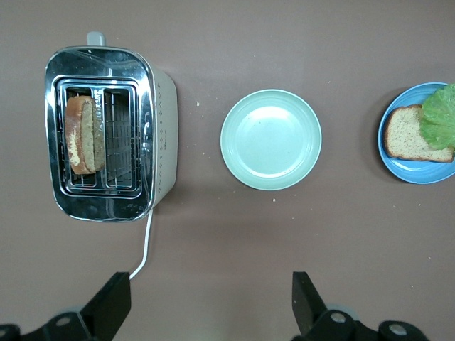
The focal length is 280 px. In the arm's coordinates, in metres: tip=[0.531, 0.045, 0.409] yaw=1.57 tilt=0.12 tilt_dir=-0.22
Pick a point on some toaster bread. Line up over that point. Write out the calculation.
Toaster bread: at (83, 135)
Going straight down, the gripper lands at: (229, 164)
Offset right in the picture ~ -0.180 m
Offset up in the picture ~ 0.075 m
Picture right, in the arm's axes = (cos(yaw), sin(yaw)) = (cos(1.57), sin(1.57)) = (0.001, 1.000)
Picture up, in the arm's axes = (-sin(yaw), cos(yaw)) = (-1.000, 0.001)
Move = offset right * picture right + offset up * picture up = -0.180 * (0.001, 1.000) + 0.075 * (-1.000, 0.001) = (-0.075, -0.180) m
New position = tip + move = (0.531, 0.045) + (-0.075, -0.180) = (0.456, -0.135) m
Length of the move = sqrt((-0.075)**2 + (-0.180)**2) = 0.195 m
Lined up before moving (within 0.02 m)? 0.195 >= 0.02, so no
